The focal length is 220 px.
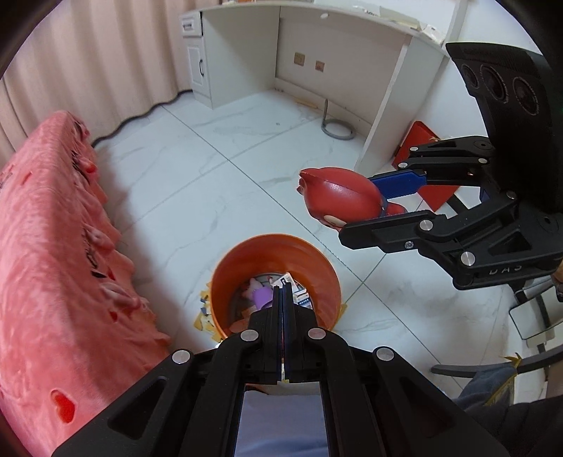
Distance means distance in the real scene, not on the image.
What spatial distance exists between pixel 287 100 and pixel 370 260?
1195 millimetres

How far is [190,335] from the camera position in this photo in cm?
60.8

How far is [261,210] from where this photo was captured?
83.9 centimetres

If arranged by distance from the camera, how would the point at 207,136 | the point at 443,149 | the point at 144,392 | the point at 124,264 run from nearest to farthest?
the point at 144,392, the point at 443,149, the point at 124,264, the point at 207,136

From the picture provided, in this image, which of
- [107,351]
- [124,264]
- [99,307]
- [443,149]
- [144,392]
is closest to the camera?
[144,392]

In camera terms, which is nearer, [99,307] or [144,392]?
[144,392]

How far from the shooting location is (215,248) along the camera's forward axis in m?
0.753

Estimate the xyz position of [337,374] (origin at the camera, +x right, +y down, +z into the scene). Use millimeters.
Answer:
(19, 42, 59)

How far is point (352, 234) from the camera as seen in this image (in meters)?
0.115

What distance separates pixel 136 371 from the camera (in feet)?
0.824

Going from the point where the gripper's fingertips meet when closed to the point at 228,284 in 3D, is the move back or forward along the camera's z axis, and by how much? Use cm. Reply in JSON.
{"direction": "forward", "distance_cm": 36.5}

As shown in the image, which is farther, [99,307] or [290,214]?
[290,214]

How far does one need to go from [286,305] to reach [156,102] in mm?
1751

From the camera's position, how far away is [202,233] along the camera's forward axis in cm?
77.6

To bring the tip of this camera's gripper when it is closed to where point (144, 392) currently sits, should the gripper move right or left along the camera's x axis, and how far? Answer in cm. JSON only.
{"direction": "left", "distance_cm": 4.1}

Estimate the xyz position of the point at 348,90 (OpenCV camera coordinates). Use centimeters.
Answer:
(41.2, -90.2, 100.9)

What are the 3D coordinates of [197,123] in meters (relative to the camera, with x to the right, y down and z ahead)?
(-0.495, -0.716, 1.100)

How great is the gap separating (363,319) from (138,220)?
0.958 metres

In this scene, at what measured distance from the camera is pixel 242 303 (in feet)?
1.878

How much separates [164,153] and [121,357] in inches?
41.50

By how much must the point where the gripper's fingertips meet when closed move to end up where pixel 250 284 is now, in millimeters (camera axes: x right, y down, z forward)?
(-81, 82, 455)

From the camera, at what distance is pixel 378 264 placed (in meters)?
0.756

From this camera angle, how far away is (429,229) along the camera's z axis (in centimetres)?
8.6

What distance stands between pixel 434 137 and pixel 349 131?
20.70 inches

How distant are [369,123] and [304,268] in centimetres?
106.0

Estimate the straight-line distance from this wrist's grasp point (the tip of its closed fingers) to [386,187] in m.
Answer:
0.104

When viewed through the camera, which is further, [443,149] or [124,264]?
[124,264]
